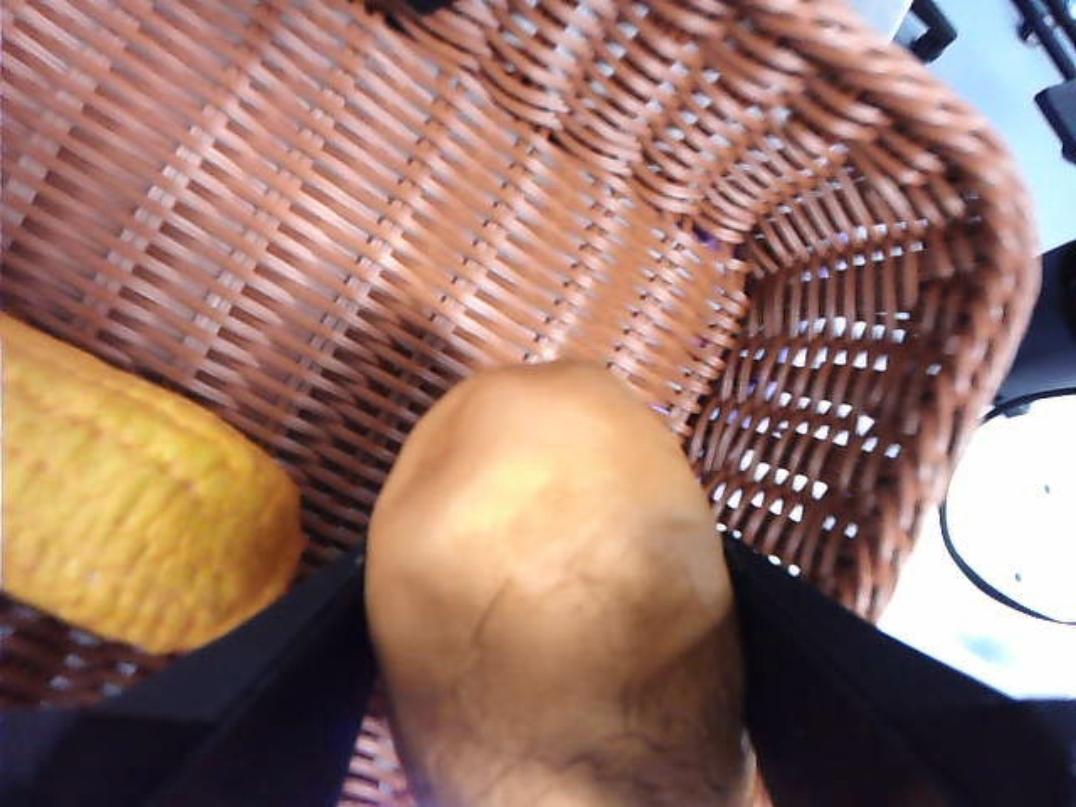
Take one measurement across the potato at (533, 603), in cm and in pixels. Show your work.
Physical size: about 5.0 cm
Endpoints: (370, 633), (727, 569)
Apparent size = sqrt((727 - 370)^2 + (633 - 569)^2) = 363 px
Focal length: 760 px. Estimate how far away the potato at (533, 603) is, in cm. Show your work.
Depth = focal length * physical size / apparent size = 760 * 5.0 / 363 = 10.5 cm
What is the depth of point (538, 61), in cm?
20.2
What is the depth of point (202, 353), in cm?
19.1
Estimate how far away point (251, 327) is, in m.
0.194
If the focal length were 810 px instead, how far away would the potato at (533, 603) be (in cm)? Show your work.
Depth = focal length * physical size / apparent size = 810 * 5.0 / 363 = 11.2 cm
